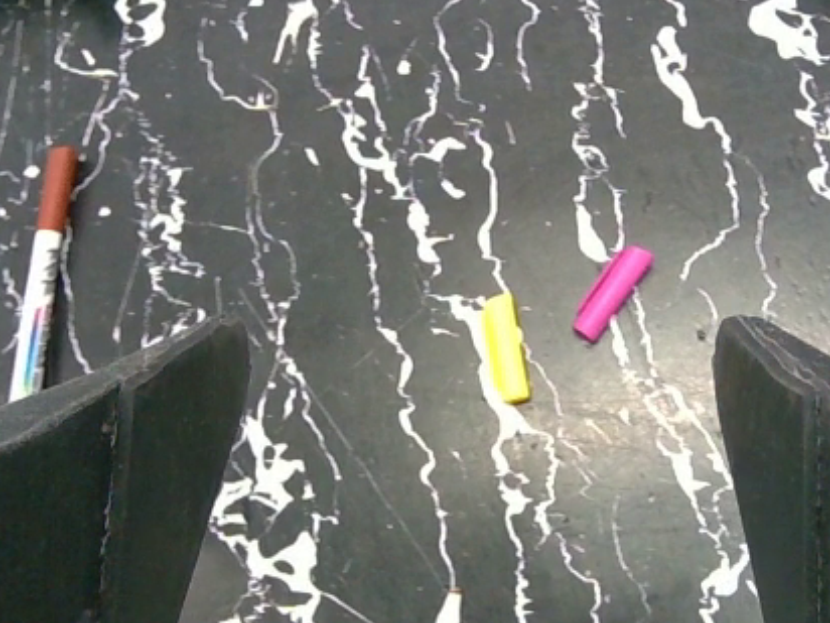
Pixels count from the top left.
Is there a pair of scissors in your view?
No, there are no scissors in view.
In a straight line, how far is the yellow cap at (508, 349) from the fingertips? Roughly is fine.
about 165 millimeters
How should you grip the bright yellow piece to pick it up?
Close your jaws gently on its two long sides near the middle, then lift it straight up.
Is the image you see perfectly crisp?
No, it looks somewhat soft and slightly blurry.
